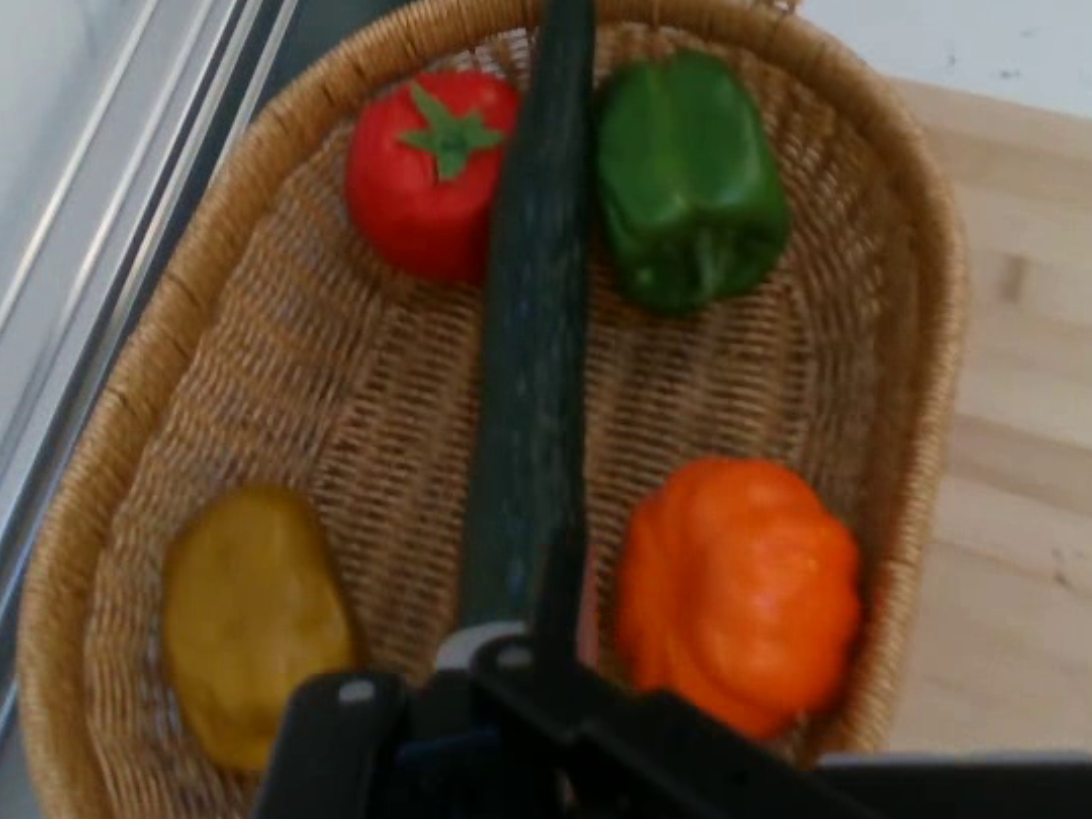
Was the camera aimed too far right to have the orange pepper seen at <737, 577> centred?
A: no B: yes
Answer: A
Tap the green pepper seen at <692, 197> on its side farthest from the red tomato seen at <425, 152>. Does it scoot left or right as the camera sees it?
A: left B: right
Answer: A
Between saying the orange pepper seen at <737, 577> is on the photo's right and saying it is on the photo's left, which is accurate, the first or the second?
A: the second B: the first
Answer: B
Seen from the camera, does reaching the red tomato seen at <425, 152> from its right put the hand between the green pepper seen at <692, 197> and the red tomato seen at <425, 152>?
A: no B: yes
Answer: B
